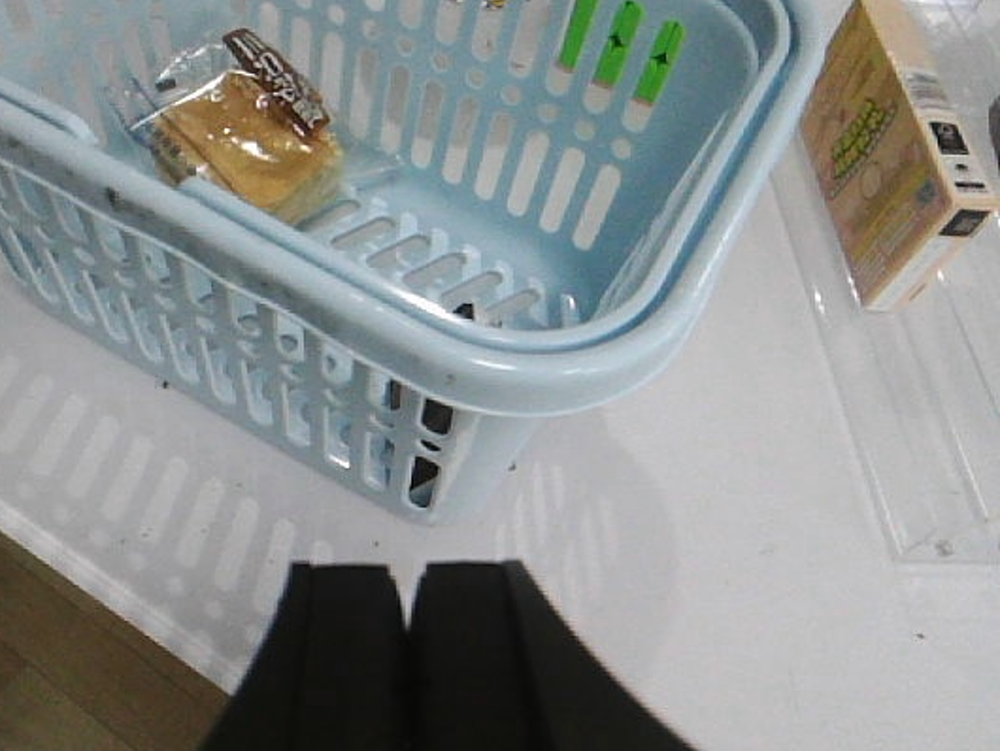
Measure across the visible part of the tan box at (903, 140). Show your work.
Actual span ≈ 8.5 cm
Edges: (818, 175), (960, 118)
Span in pixels = sqrt((960 - 818)^2 + (175 - 118)^2) = 153 px
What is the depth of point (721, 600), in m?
0.409
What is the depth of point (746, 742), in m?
0.378
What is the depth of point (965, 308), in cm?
51.2
